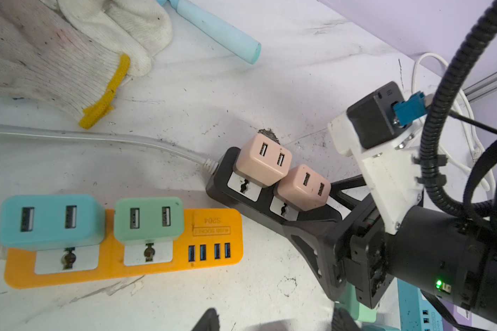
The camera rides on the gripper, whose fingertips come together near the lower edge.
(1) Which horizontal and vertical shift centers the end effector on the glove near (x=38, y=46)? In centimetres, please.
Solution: 19.9 cm to the left / 9.8 cm up.
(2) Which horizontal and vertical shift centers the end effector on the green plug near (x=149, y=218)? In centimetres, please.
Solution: 8.3 cm to the left / 0.2 cm up.
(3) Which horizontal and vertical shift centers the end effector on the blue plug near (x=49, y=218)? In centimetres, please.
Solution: 12.6 cm to the left / 1.5 cm up.
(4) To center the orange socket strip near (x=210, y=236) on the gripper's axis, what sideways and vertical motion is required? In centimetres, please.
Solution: 6.1 cm to the left / 4.5 cm down.
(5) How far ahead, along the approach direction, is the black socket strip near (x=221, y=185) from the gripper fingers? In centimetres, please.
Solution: 14.2 cm.
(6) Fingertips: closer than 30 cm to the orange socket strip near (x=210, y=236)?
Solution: Yes.
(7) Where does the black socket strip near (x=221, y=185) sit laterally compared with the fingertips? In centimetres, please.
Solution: 5.3 cm to the left.
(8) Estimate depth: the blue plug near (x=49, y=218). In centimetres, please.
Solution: 13.1 cm.
